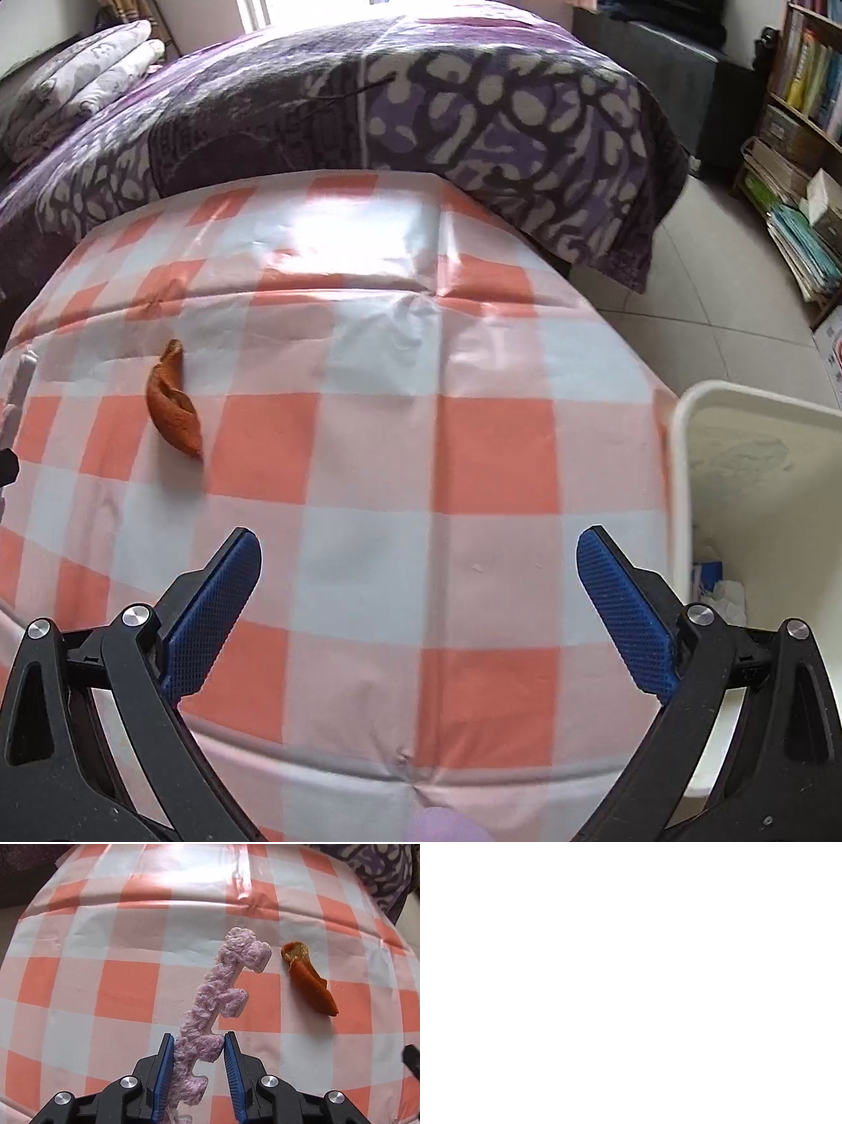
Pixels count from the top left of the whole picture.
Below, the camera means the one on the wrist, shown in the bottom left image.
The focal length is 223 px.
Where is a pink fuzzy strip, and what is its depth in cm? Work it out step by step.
Location: (222, 996)
Edge pixels: (177, 1035), (219, 1054)
Apparent size = sqrt((219 - 177)^2 + (1054 - 1035)^2) = 46 px
Real size: about 2.6 cm
Distance = focal length * real size / apparent size = 223 * 2.6 / 46 = 12.6 cm
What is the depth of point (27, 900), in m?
0.524
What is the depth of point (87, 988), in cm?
19.5
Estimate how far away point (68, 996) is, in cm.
19.2
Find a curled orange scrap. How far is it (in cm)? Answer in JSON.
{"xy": [312, 989], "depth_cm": 17.7}
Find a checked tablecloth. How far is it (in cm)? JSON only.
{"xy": [132, 982], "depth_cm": 19.7}
